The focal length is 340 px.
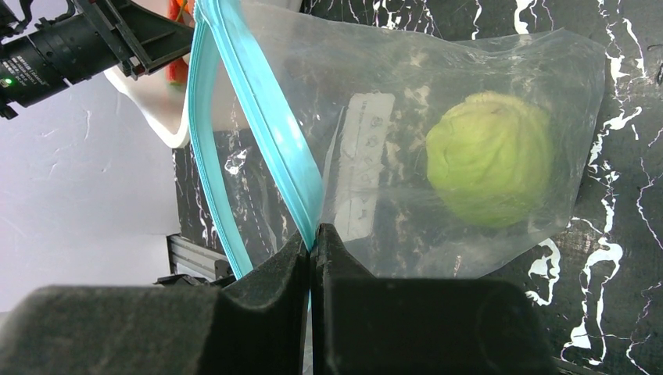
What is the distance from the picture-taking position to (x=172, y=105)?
49.1cm

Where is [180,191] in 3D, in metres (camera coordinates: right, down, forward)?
(-0.341, 0.002, 0.760)

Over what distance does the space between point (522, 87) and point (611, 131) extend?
0.231 ft

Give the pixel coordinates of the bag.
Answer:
(391,94)

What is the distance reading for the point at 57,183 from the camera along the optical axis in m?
0.65

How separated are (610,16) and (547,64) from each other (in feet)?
0.15

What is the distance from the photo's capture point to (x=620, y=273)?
254 millimetres

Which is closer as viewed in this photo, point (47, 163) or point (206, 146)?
point (206, 146)

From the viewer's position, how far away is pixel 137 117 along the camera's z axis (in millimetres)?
745

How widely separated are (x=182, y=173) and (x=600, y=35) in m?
0.72

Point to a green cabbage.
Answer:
(489, 160)

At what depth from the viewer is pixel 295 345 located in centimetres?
8.9

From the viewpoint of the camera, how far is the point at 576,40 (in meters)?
0.26

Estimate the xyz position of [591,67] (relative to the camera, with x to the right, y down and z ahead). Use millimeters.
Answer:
(194, -92, 251)

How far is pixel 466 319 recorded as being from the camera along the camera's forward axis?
3.2 centimetres

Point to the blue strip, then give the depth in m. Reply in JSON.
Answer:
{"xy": [266, 117], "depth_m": 0.123}

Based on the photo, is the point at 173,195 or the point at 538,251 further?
the point at 173,195

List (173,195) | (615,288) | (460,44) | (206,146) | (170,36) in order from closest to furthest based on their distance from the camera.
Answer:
(206,146) → (615,288) → (460,44) → (170,36) → (173,195)

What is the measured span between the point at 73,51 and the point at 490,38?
40.8cm

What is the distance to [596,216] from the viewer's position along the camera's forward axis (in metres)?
0.26
